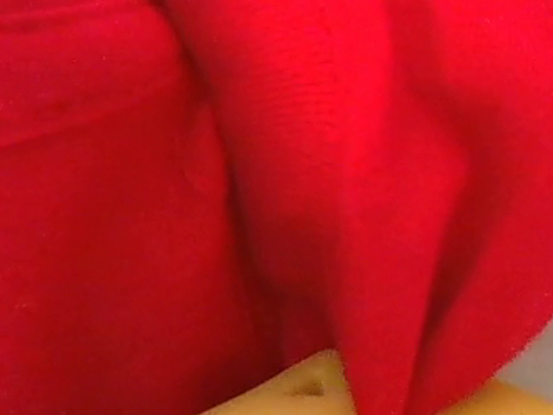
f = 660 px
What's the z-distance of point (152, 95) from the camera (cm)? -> 7.8 centimeters
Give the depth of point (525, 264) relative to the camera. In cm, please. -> 7.4 centimeters
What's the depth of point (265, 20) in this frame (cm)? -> 7.6 centimeters
